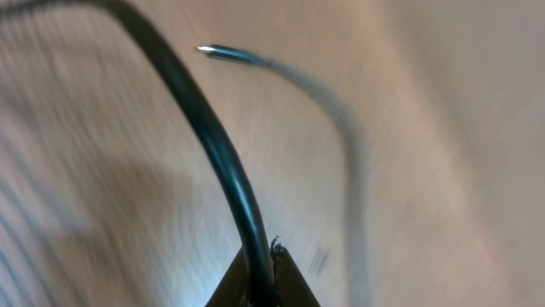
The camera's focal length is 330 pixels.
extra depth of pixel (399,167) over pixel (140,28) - 6.8 centimeters
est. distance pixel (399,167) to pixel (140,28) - 19.7 centimeters
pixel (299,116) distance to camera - 21.7 centimeters
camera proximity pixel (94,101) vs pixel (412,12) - Pixel (94,101)
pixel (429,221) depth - 25.3 centimeters
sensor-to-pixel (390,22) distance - 26.9 centimeters
